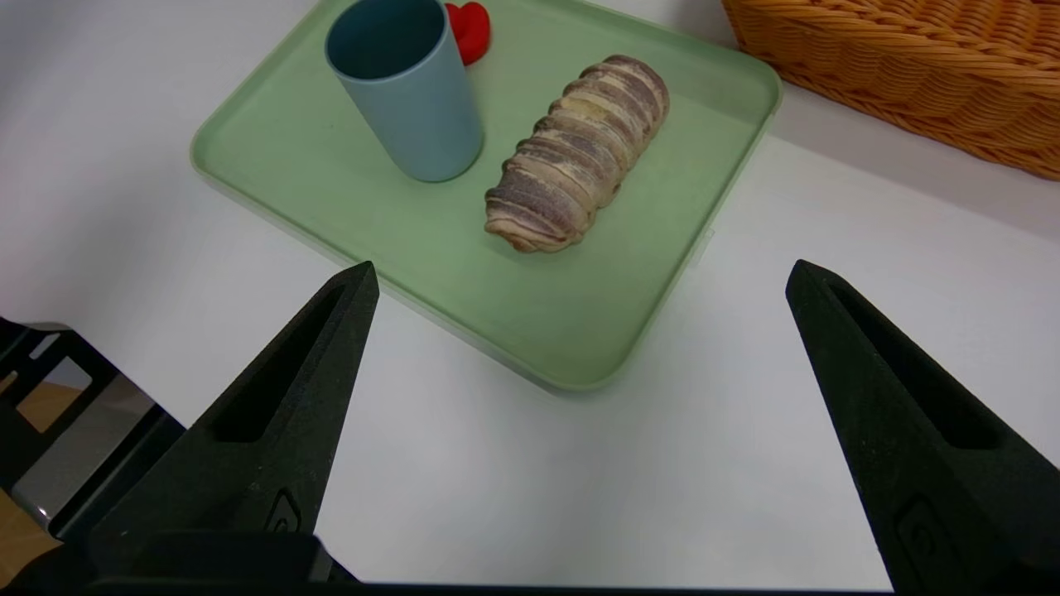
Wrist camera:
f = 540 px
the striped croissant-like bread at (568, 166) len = 0.15 m.
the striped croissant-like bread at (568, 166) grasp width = 0.07 m.
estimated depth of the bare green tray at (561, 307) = 0.33 m.
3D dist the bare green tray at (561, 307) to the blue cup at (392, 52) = 0.19 m.
